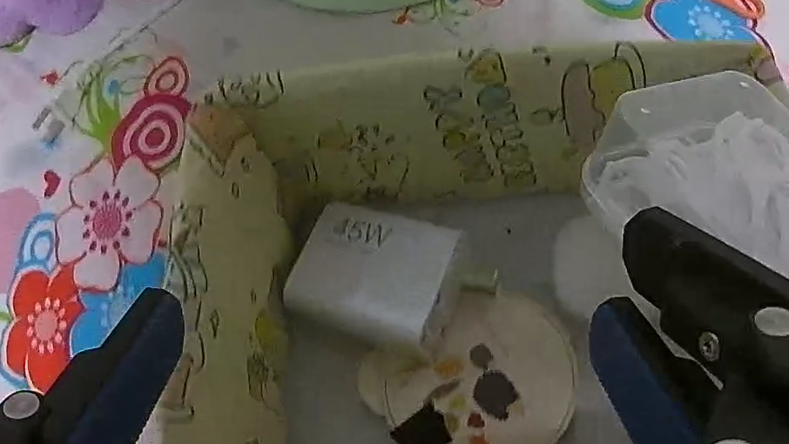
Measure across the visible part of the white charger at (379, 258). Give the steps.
Physical size ≈ 4.7 cm
Endpoints: (358, 337), (391, 214)
Size in the image = sqrt((391 - 358)^2 + (337 - 214)^2) = 127 px
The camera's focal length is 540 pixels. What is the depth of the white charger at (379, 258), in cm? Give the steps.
Depth = focal length * physical size / size in the image = 540 * 4.7 / 127 = 20.0 cm
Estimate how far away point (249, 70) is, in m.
0.29
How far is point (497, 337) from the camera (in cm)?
18.9
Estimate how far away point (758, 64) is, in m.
0.15
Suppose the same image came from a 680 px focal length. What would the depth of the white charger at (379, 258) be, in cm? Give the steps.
Depth = focal length * physical size / size in the image = 680 * 4.7 / 127 = 25.2 cm
